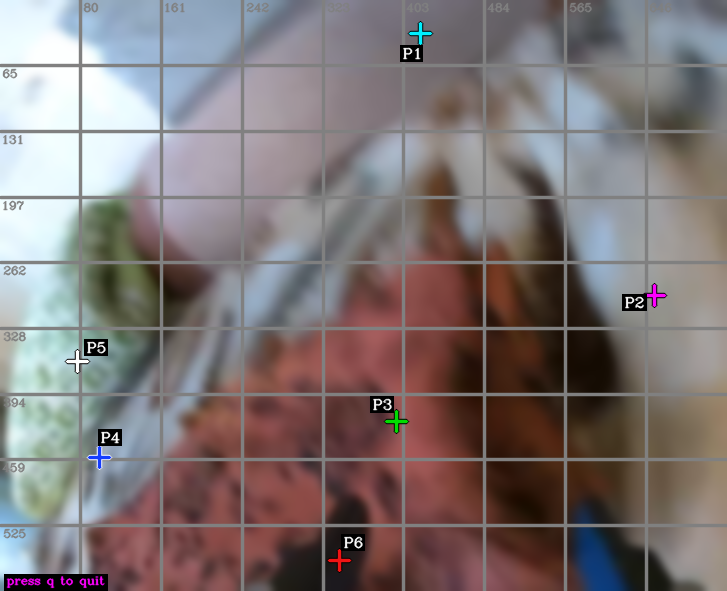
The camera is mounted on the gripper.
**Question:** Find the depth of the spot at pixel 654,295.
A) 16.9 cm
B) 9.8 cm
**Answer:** A

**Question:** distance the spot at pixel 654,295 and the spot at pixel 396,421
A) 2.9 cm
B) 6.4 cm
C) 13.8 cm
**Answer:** C

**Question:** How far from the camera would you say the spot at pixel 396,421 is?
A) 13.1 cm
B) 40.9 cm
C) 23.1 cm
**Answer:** C

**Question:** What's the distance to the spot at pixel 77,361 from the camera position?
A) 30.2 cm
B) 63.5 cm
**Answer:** B

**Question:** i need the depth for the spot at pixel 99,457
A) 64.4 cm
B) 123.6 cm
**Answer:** A

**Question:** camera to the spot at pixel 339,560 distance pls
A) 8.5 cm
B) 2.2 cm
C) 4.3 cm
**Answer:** A

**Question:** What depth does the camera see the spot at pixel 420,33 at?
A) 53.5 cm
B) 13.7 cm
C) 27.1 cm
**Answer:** A

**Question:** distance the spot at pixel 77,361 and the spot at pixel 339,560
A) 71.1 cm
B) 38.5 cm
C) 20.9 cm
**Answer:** A

